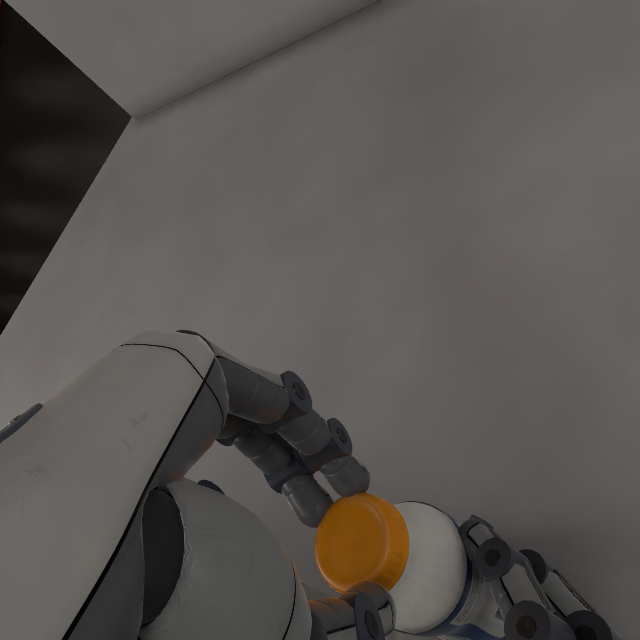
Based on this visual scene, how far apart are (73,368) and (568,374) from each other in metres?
0.537

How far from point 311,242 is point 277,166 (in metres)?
0.147

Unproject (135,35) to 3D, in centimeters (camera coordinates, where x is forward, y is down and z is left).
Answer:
(79.5, -41.8, 27.1)

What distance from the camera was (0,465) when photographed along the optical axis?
81 mm

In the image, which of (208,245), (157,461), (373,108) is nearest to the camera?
(157,461)

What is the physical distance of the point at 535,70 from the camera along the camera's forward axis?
41.0 centimetres

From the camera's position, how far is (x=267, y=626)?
0.099 metres

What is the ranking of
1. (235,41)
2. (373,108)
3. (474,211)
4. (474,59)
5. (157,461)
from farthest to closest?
(235,41) → (373,108) → (474,59) → (474,211) → (157,461)

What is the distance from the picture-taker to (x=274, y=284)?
1.548ft

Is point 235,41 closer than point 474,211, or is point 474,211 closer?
point 474,211

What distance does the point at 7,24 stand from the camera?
2373 millimetres

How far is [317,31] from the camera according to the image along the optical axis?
692mm

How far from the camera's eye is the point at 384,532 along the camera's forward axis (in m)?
0.176

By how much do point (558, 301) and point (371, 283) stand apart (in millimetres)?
137

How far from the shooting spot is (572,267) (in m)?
0.309

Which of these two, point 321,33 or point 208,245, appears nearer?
point 208,245

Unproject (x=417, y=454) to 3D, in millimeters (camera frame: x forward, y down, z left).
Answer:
(307, 76, -55)

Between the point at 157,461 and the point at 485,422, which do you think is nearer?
the point at 157,461

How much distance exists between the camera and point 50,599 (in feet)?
0.224

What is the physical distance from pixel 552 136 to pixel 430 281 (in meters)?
0.129

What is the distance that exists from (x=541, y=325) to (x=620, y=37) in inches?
9.01

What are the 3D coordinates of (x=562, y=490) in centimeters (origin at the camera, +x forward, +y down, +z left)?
(25.3, 8.0, -11.4)

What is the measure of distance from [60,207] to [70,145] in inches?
17.71
